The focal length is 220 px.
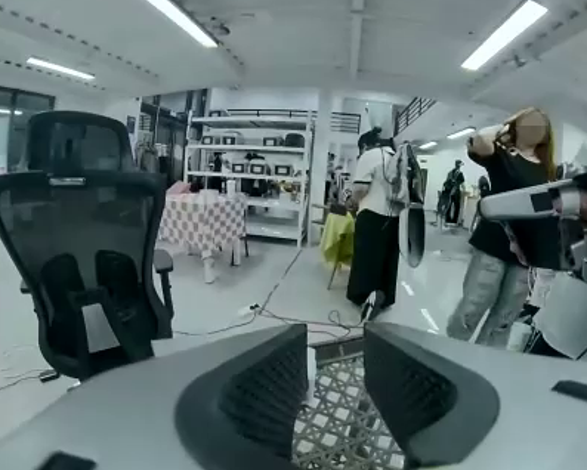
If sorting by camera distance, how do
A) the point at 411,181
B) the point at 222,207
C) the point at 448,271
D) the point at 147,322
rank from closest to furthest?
the point at 147,322
the point at 411,181
the point at 222,207
the point at 448,271

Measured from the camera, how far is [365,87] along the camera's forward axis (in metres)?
3.004

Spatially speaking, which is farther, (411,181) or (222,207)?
(222,207)

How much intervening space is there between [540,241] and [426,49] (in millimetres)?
3262

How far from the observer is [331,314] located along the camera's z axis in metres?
1.731

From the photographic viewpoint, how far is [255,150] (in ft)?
10.851

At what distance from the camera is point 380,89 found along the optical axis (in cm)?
295.2

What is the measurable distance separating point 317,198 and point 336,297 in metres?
2.024

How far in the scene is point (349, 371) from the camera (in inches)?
17.50

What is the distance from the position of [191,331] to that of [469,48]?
3.993 metres

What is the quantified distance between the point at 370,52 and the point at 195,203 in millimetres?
2910

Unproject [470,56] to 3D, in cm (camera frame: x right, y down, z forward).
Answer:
(167.6, -176.8, 133.4)

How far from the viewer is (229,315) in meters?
1.696

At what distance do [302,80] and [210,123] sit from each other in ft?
5.516

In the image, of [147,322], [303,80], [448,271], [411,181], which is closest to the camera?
[147,322]

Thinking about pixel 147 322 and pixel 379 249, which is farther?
pixel 379 249

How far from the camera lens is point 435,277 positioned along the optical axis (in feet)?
7.755

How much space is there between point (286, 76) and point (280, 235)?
2.724m

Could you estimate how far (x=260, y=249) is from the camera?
3211mm

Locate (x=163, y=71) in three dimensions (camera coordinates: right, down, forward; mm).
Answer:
(-2559, -2906, 3343)

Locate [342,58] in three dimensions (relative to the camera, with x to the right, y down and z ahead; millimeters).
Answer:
(620, -2614, 2643)

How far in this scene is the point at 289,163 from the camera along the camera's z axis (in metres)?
3.385

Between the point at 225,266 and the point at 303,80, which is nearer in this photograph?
the point at 225,266
